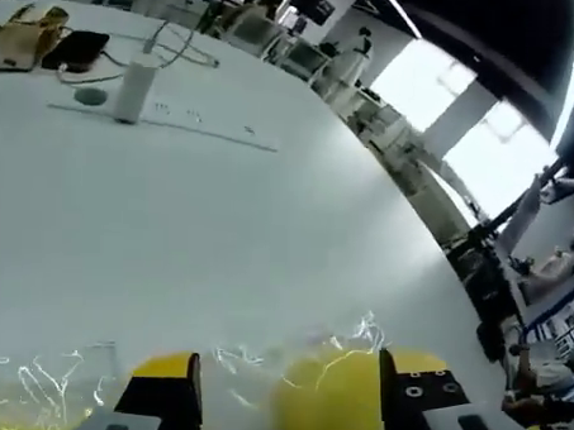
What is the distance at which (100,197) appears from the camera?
15.5 centimetres

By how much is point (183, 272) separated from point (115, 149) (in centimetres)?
12.6

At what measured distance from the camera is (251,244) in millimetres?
219

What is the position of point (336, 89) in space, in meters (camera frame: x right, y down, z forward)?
(0.633, -1.643, 3.173)

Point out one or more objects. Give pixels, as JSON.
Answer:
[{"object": "yellow silicone ball", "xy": [326, 409]}]

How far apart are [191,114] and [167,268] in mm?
219

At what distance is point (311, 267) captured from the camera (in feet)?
0.803

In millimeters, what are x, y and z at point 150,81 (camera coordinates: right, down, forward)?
(-125, -124, 200)

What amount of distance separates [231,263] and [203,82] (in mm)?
340

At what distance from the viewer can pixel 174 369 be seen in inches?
3.21

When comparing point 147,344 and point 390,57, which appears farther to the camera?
point 390,57

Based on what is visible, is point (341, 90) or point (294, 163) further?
point (341, 90)

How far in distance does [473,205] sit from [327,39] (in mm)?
5094

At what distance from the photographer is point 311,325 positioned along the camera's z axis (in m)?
0.197

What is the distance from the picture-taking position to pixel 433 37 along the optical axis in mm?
3841

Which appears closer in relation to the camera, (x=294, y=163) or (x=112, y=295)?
(x=112, y=295)

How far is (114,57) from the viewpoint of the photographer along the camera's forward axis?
287 mm

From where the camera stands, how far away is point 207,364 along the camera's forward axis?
130 mm
